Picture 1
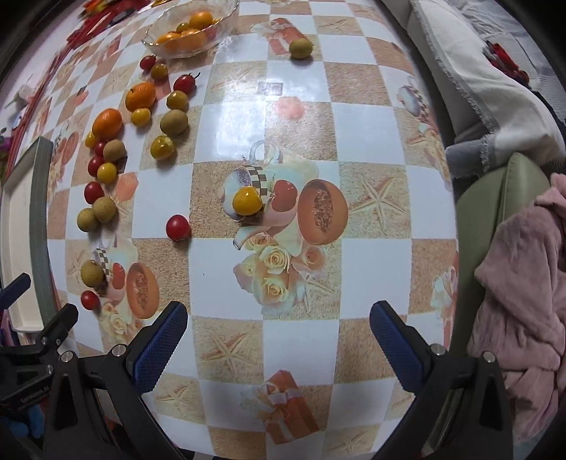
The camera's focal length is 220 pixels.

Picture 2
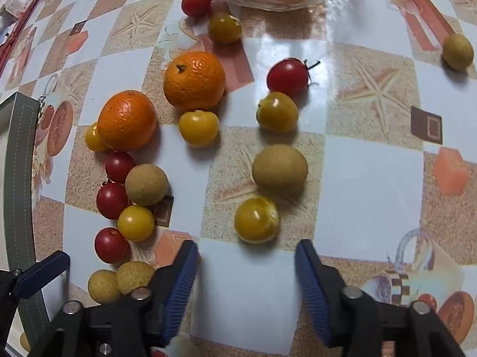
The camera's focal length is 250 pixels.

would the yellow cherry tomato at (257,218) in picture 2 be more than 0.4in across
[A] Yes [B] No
A
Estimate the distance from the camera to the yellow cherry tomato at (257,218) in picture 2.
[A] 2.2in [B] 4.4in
B
